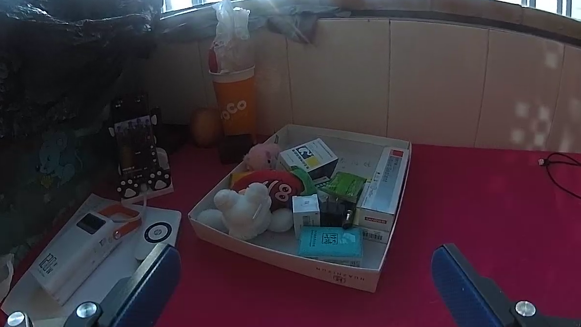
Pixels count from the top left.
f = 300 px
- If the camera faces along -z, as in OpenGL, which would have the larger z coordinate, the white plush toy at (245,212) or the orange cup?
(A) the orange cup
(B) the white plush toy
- B
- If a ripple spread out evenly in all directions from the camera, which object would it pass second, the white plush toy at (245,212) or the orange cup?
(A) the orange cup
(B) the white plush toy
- A
